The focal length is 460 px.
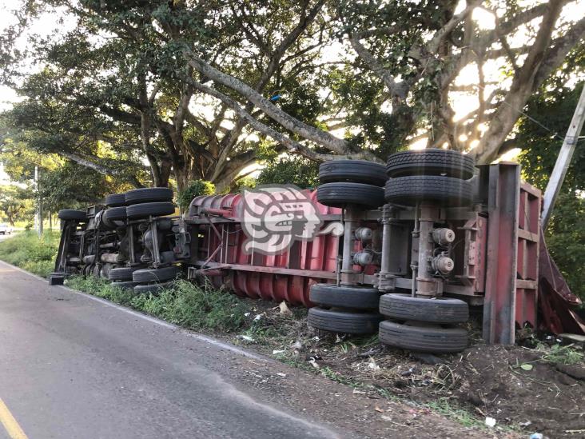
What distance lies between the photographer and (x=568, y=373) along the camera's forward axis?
4207mm

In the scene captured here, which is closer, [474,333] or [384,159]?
[474,333]

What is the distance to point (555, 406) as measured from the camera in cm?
377

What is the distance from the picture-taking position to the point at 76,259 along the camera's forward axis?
12.7 m

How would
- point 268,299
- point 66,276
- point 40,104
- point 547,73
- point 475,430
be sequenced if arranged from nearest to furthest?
point 475,430 < point 268,299 < point 547,73 < point 66,276 < point 40,104

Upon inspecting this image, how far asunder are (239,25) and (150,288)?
11.4 meters

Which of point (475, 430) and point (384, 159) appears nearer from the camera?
point (475, 430)

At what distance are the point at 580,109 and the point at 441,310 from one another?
5.66 meters

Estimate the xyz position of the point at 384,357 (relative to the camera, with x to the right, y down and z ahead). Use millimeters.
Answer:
(991, 1484, 4910)

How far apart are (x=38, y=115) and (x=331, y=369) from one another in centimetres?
1920

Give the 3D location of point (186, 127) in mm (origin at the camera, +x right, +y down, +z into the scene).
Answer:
(-5387, -4676, 23266)

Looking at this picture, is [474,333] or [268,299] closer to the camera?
[474,333]

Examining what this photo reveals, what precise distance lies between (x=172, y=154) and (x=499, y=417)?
744 inches

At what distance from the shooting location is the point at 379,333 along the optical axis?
4.90 m

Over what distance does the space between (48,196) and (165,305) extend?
19362mm

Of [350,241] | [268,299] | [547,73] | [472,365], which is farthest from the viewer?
[547,73]

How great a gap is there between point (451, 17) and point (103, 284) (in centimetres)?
941

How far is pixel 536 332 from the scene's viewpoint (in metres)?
5.92

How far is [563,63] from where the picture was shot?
1181 cm

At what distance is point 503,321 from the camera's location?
16.1 ft

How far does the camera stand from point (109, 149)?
2845 centimetres

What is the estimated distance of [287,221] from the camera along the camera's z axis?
751cm

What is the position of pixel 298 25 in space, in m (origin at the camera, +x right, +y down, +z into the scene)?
(0.21, -6.87, 16.23)
